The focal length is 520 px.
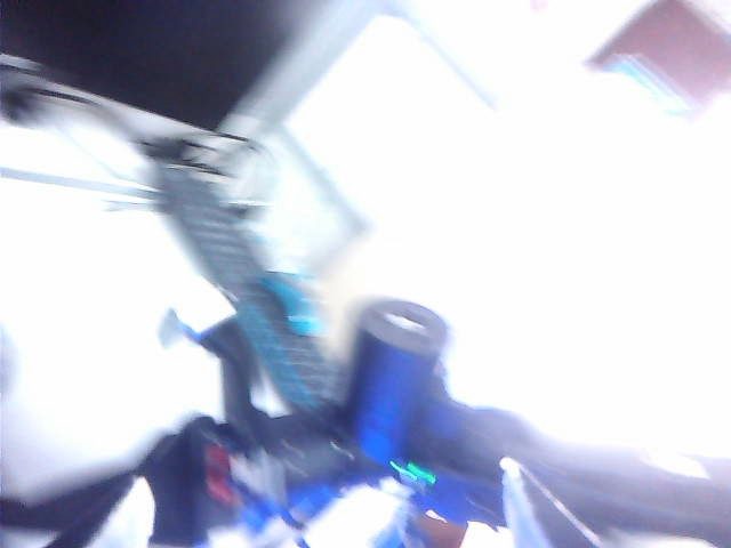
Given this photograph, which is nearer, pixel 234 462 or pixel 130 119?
pixel 234 462

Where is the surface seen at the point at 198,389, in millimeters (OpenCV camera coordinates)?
(-148, 96, 434)

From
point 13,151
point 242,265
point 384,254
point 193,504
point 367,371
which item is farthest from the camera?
point 384,254

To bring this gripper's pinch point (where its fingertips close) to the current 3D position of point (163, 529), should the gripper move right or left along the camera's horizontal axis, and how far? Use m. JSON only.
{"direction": "left", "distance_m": 0.081}

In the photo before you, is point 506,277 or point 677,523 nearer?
point 677,523

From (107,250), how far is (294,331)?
0.674 ft

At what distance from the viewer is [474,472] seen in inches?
11.53

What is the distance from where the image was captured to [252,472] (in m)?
0.242

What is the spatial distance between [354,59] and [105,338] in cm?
57.1

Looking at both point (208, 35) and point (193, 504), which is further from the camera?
point (208, 35)

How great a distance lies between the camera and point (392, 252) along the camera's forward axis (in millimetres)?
672

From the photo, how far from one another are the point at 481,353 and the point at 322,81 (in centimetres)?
48.0

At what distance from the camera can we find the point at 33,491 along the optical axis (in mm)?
292

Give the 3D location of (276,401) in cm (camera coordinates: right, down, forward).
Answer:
(-9.8, 12.5, 51.6)

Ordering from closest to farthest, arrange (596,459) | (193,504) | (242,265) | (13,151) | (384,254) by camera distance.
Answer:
1. (193,504)
2. (596,459)
3. (13,151)
4. (242,265)
5. (384,254)

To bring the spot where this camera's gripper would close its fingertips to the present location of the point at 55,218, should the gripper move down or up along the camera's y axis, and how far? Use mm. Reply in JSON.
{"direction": "up", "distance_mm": 87}

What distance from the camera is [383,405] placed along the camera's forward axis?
27.9cm

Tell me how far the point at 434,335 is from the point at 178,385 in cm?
24.2

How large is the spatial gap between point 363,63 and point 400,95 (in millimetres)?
78

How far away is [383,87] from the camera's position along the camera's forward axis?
2.560 feet

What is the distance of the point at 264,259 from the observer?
63.6cm

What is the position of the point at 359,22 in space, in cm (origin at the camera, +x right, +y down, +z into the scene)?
(-2.4, -37.3, 76.6)

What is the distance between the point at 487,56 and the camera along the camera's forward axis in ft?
2.329

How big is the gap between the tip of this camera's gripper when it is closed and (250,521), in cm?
16.3

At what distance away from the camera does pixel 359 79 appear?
0.792m

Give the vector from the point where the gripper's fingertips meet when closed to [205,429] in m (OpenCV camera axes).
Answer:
(-0.069, 0.033, 0.143)

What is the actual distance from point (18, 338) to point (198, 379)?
0.137 metres
